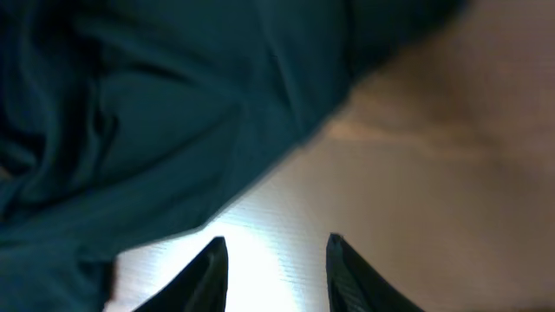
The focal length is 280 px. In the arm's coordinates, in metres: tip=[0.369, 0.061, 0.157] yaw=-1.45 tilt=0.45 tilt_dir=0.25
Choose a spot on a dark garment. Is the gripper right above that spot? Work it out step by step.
Dark garment: at (166, 94)
Going straight down, the gripper lands at: (287, 194)
Offset right in the picture: about -0.114 m
Offset up in the picture: about 0.095 m
Picture right, in the arm's axes = (cos(yaw), sin(yaw)) = (cos(-1.45), sin(-1.45)) = (0.121, -0.993)
Picture up, in the arm's axes = (-sin(yaw), cos(yaw)) = (0.993, 0.121)
Move = offset right * picture right + offset up * picture up = -0.114 * (0.121, -0.993) + 0.095 * (0.993, 0.121) = (0.081, 0.125) m
New position = tip + move = (0.369, 0.061) + (0.081, 0.125) = (0.450, 0.186) m
Length of the move = sqrt(0.081^2 + 0.125^2) = 0.149 m
Lined up (within 0.02 m)? 0.149 >= 0.02, so no
